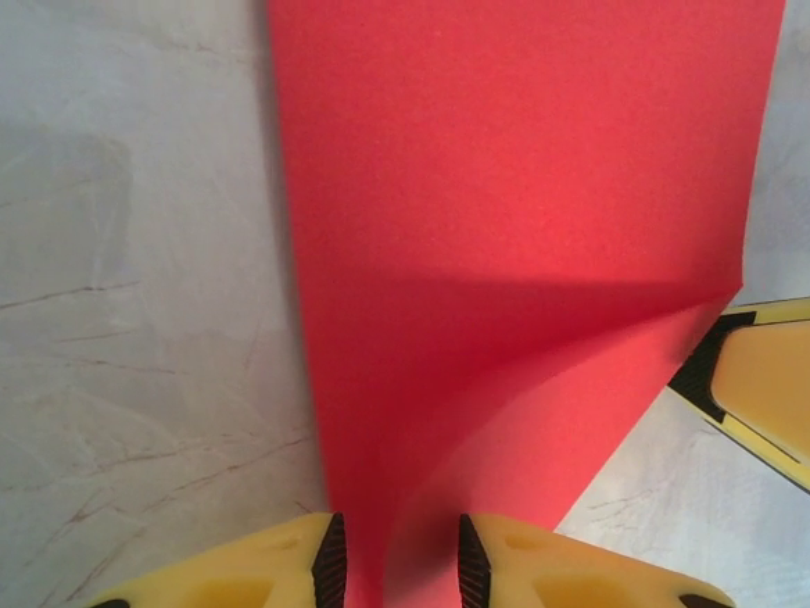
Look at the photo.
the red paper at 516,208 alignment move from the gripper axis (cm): right 2.3, up 4.7
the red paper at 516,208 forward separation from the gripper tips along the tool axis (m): 0.042
